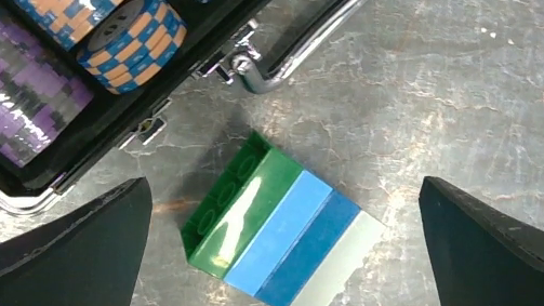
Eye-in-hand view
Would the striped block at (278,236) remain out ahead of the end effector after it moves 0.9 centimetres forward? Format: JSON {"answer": true}
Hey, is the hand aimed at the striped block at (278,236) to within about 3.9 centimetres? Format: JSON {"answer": false}
